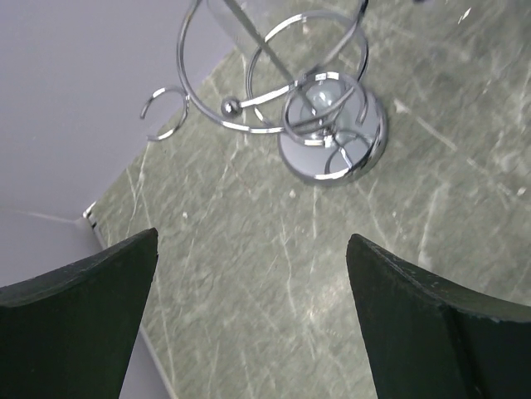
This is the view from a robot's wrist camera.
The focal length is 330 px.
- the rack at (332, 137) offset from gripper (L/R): 9.0 centimetres to the right
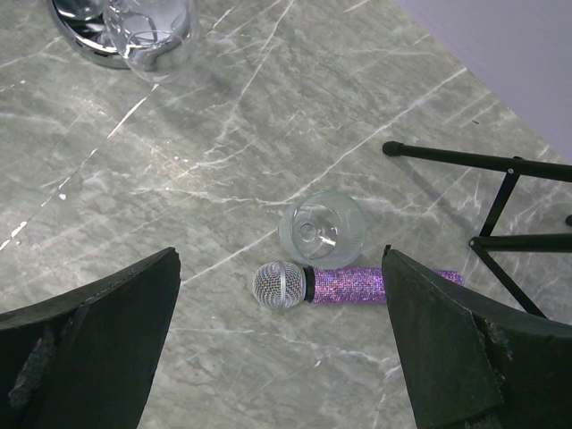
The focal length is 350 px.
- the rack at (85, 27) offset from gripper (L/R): 21.5 centimetres to the left
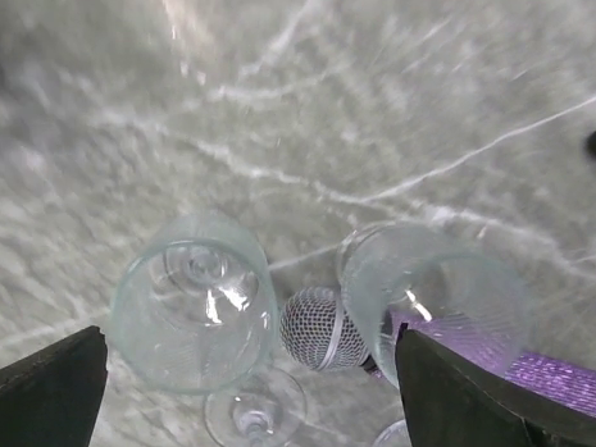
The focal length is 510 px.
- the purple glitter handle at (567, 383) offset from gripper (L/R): 19.3 centimetres to the right
